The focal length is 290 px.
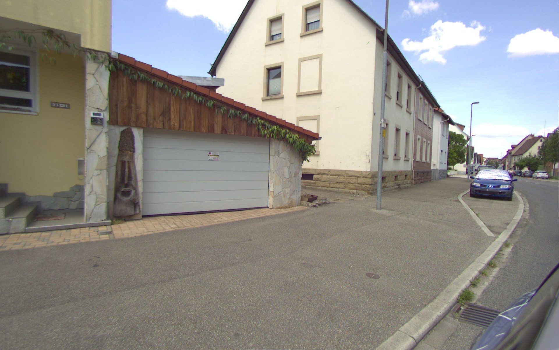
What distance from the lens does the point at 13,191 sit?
19.6 feet

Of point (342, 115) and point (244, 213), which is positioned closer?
point (244, 213)

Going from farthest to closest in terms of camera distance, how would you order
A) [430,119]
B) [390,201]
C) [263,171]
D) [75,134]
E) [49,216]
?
[430,119] → [390,201] → [263,171] → [75,134] → [49,216]

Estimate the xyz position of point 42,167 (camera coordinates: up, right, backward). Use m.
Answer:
(0.08, -5.02, -6.23)

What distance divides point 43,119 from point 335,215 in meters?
7.05

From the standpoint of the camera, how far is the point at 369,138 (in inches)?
502

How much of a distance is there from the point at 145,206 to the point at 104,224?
107 cm

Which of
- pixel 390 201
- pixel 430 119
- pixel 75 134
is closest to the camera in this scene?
pixel 75 134

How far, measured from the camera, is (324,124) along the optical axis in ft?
45.8

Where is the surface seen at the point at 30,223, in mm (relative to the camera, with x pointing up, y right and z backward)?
(-905, -4442, -5231)

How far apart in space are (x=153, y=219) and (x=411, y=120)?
1713cm

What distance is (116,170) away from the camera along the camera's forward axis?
238 inches

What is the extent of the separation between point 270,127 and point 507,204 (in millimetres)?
10860

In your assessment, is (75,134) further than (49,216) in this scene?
Yes

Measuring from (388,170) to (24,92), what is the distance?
46.0 ft

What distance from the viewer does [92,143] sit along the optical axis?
18.2 feet

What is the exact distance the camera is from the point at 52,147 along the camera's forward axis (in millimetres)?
6291

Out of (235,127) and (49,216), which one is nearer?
(49,216)

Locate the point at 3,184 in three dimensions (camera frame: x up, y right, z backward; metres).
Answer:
(-0.25, -5.52, -5.87)

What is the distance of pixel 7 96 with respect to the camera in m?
5.96

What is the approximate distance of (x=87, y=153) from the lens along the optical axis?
549 cm

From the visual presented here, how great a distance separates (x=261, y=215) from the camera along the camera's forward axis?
741 cm

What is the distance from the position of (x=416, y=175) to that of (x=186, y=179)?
717 inches
